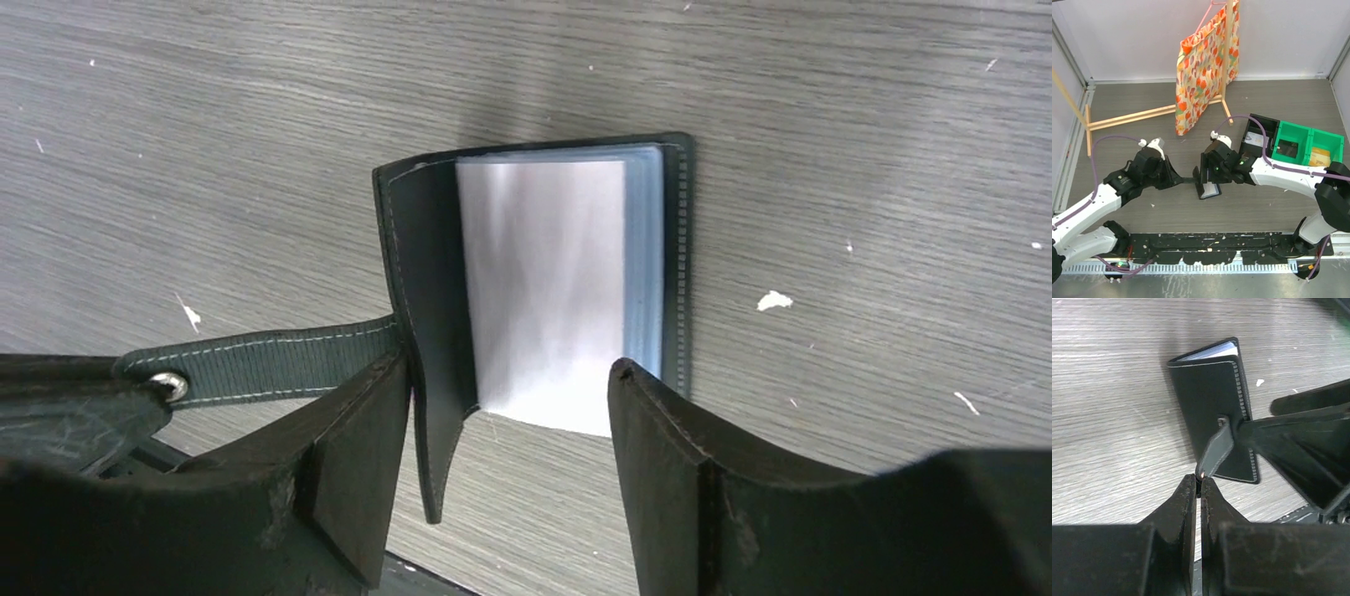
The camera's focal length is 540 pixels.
Next, the distance between the pale whitish-grey credit card at (542, 273) and the small black card holder at (428, 261). (Unit: centimetres) No need to be exact. Just the number.
Answer: 5
depth of the surface at (744, 89)
(Unit: centimetres) No need to be exact. Just the number.
Answer: 16
please estimate depth for the small black card holder at (428, 261)
(Unit: centimetres) No need to be exact. Just the number.
Answer: 16
Camera-to-pale whitish-grey credit card at (542, 273) range, in centimetres? No need to be exact. Just the number.
Answer: 19
i need the depth for the grey wood-grain desk at (187, 150)
(Unit: centimetres) No need to be exact. Just the number.
Answer: 25
Checking: how far is the surface at (285, 511) from my camera right now, in centimetres? No need to be exact. Just the number.
Answer: 7
